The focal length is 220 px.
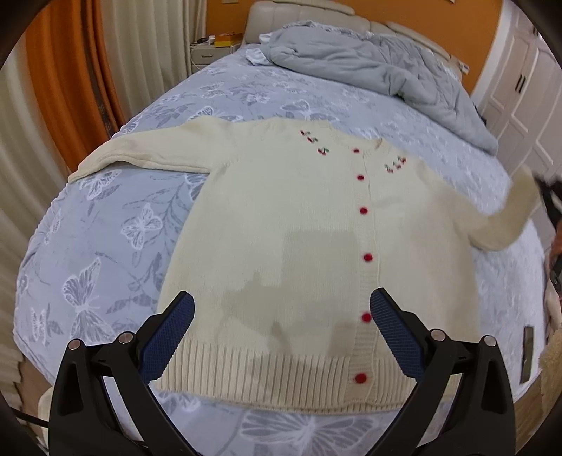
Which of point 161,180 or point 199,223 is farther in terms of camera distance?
point 161,180

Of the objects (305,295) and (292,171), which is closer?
(305,295)

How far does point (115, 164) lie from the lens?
0.336 m

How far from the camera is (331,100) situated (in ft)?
1.989

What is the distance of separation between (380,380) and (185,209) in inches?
14.01

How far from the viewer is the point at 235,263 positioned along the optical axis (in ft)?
0.871

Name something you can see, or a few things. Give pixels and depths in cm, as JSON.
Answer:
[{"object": "bed", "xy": [140, 218], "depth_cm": 27.9}, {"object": "crumpled grey duvet", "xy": [386, 74], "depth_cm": 74.1}, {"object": "cream knitted cardigan", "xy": [298, 246], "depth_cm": 29.1}]

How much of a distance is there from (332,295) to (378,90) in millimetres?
955

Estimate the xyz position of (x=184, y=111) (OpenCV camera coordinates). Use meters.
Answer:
(-0.251, -0.308, 0.466)

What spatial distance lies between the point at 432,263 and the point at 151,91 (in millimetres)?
1703

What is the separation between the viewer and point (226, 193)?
324 mm

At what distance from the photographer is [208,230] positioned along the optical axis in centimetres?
28.6

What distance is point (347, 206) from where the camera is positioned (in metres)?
0.344

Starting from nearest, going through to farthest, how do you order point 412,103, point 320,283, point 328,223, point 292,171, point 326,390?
point 326,390, point 320,283, point 328,223, point 292,171, point 412,103

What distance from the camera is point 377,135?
0.513 meters

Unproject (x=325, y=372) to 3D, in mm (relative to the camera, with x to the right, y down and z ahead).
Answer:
(51, 164, 204)

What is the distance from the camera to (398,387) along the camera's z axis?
0.623 feet

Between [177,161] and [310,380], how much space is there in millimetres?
398
